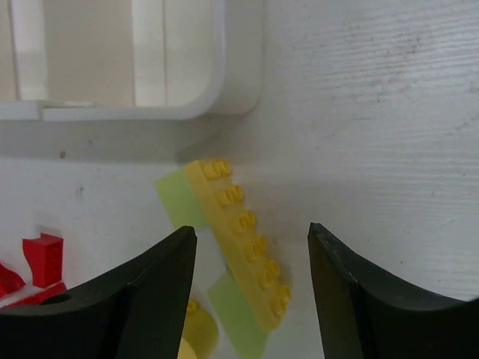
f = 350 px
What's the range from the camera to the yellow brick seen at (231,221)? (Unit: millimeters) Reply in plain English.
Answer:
Relative to the camera, the yellow brick seen at (231,221) sits at a depth of 177 mm.
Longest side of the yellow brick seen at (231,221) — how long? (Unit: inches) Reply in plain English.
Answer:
Along its longest axis, the yellow brick seen at (231,221) measures 3.6 in.
